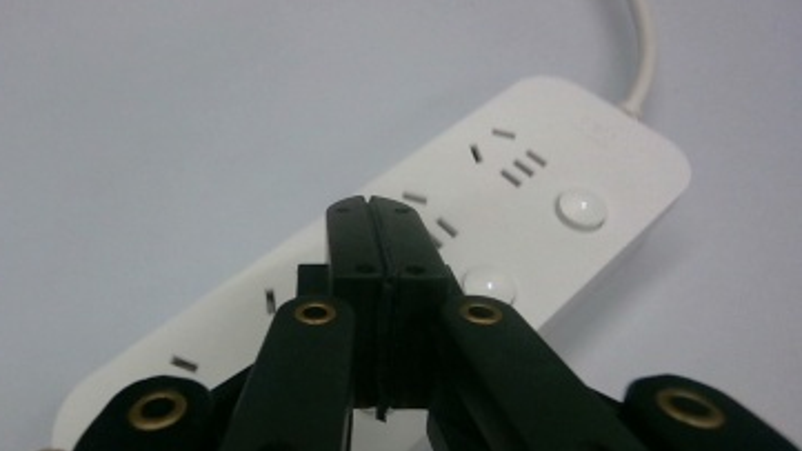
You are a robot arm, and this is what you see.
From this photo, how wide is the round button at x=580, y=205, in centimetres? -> 1.4 centimetres.
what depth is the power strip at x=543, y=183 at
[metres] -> 0.159 metres.
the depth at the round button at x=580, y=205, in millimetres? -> 151 millimetres.
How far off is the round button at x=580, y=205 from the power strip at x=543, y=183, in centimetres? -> 1.4 centimetres.
